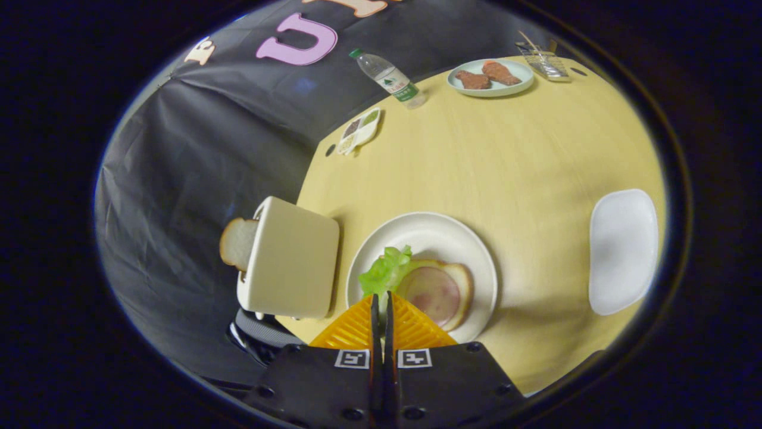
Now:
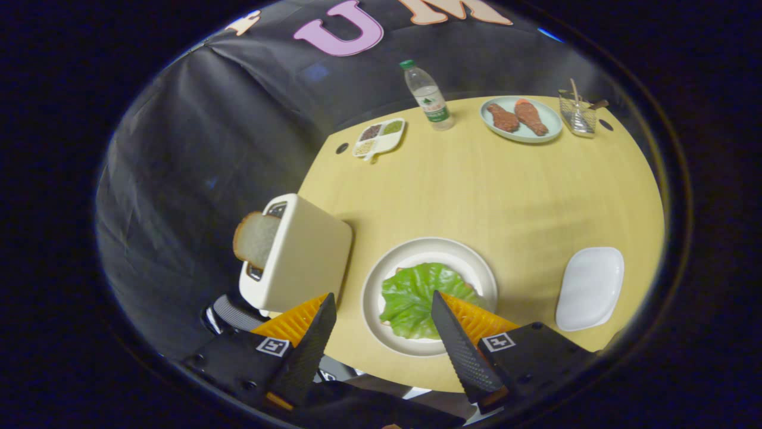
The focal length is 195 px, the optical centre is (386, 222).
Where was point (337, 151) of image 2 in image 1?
[326, 154]
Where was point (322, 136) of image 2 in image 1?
[314, 143]
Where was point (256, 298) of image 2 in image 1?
[244, 300]
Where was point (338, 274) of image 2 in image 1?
[329, 271]
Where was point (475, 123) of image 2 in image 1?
[448, 92]
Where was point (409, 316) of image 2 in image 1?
hidden
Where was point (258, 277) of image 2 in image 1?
[245, 280]
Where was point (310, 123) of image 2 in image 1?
[299, 133]
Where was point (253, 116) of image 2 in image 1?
[242, 137]
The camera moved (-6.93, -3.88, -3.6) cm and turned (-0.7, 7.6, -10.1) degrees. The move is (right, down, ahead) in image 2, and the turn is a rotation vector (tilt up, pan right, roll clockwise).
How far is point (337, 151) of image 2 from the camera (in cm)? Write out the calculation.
Match in image 1: (326, 154)
Lens distortion: too large to triangulate
Depth ≈ 65.2 cm
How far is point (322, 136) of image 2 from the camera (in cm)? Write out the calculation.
Match in image 1: (314, 143)
Lens distortion: too large to triangulate
Depth ≈ 84.6 cm
